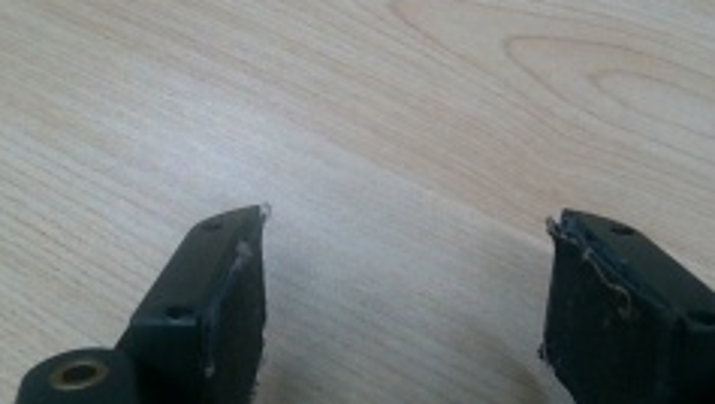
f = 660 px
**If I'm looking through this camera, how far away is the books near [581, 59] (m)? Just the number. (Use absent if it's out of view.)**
absent

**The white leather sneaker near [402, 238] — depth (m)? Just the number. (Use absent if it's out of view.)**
absent

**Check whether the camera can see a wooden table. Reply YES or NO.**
YES

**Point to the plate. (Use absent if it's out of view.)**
absent

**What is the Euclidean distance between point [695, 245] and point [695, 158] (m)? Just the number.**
0.022

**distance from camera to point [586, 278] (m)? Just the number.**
0.086

